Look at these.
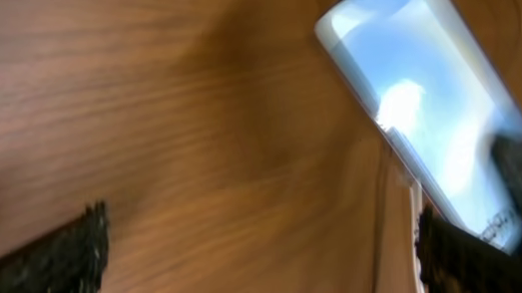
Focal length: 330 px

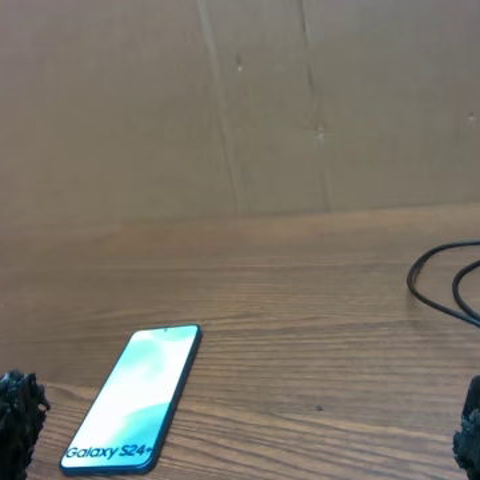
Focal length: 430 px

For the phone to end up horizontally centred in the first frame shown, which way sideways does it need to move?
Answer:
left
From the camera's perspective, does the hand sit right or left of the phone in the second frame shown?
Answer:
right
